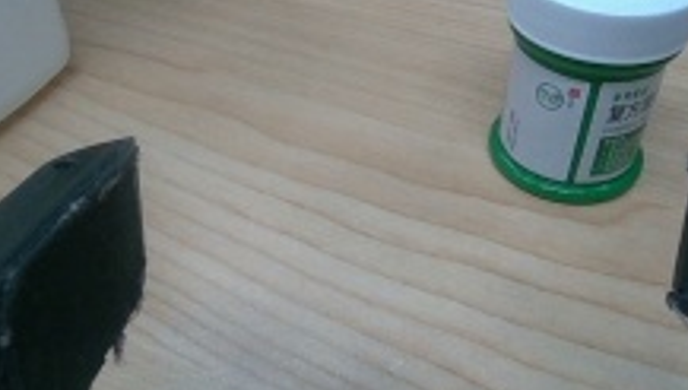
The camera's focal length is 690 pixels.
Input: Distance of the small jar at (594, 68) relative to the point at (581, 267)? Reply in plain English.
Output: The distance separating the point at (581, 267) and the small jar at (594, 68) is roughly 5 centimetres.
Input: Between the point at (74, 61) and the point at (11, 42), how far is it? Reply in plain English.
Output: Measured in 3D, the distance from the point at (11, 42) to the point at (74, 61) is 3 centimetres.
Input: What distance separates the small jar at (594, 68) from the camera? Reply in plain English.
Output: The distance from the camera to the small jar at (594, 68) is 14 centimetres.
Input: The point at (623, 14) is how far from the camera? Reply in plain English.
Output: The range from the camera to the point at (623, 14) is 13 centimetres.
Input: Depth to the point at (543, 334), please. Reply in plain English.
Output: Looking through the camera, the point at (543, 334) is about 15 centimetres away.
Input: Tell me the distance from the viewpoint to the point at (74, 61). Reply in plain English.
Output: The range from the camera to the point at (74, 61) is 22 centimetres.
